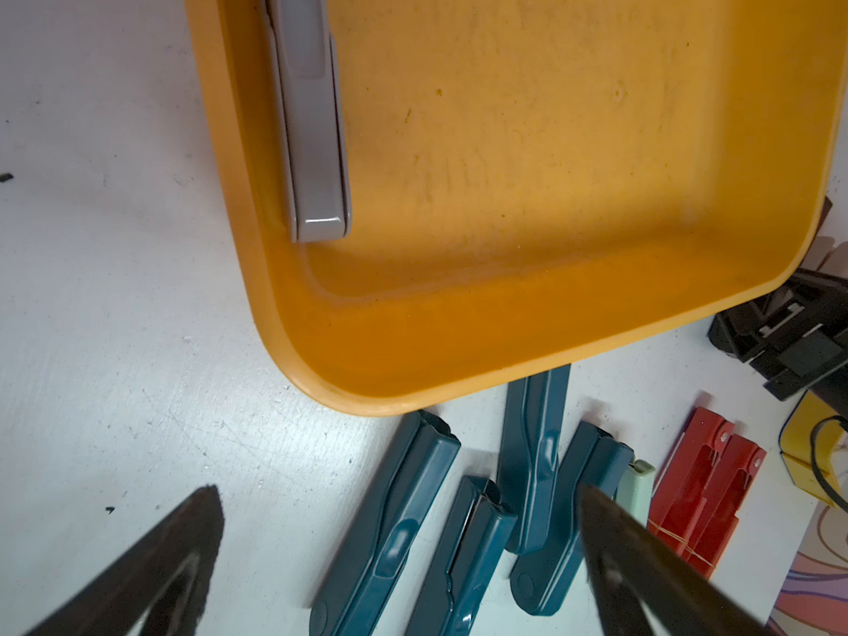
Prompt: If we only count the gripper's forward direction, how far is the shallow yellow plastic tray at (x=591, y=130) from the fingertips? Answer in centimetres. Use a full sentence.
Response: The gripper's remaining advance to be level with the shallow yellow plastic tray at (x=591, y=130) is 20 cm.

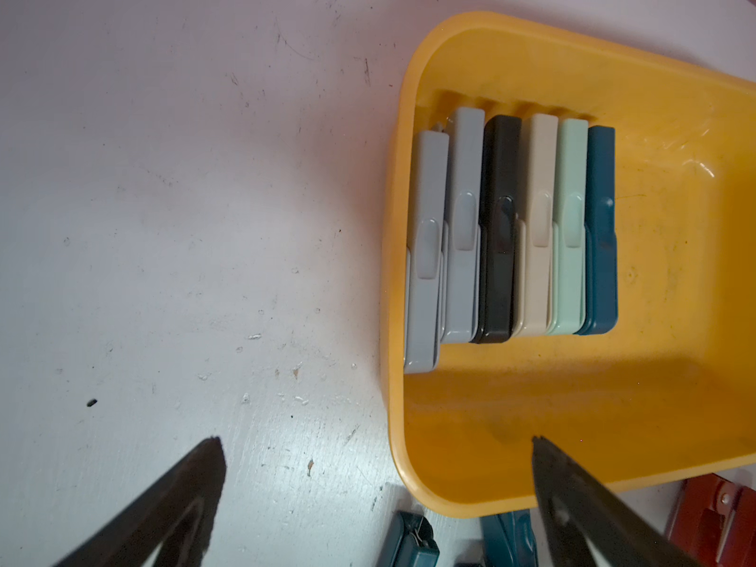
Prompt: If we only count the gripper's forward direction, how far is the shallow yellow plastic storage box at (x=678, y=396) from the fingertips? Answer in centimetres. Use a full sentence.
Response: The gripper's remaining advance to be level with the shallow yellow plastic storage box at (x=678, y=396) is 15 cm.

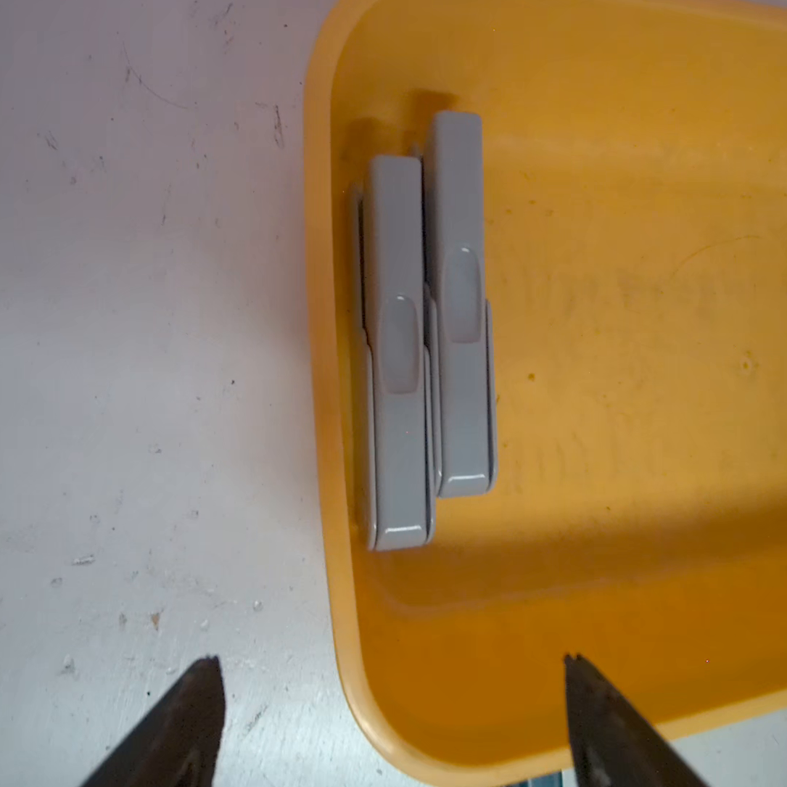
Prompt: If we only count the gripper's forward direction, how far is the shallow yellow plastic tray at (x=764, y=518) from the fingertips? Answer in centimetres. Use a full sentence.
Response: The gripper's remaining advance to be level with the shallow yellow plastic tray at (x=764, y=518) is 16 cm.

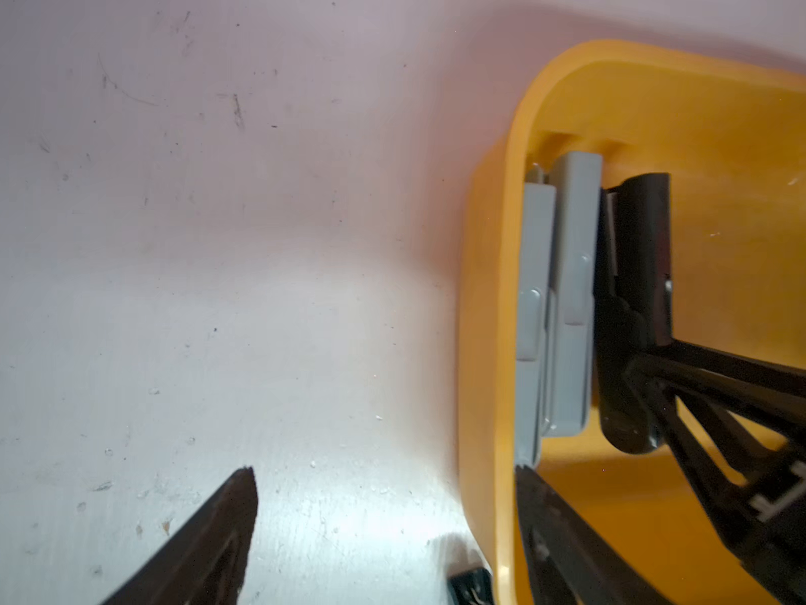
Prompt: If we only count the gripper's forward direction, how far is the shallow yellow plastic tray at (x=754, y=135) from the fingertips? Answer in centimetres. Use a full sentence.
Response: The gripper's remaining advance to be level with the shallow yellow plastic tray at (x=754, y=135) is 15 cm.

